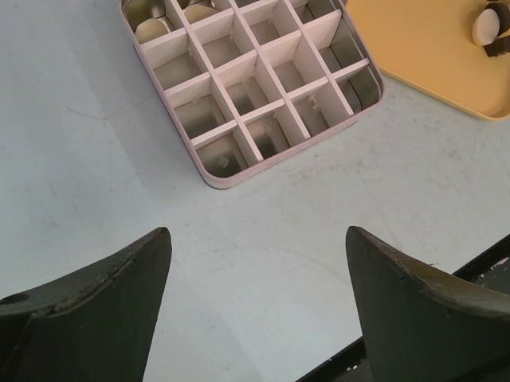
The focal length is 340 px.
- jaw tip to the yellow plastic tray seen at (413,31) distance: 35.0 cm
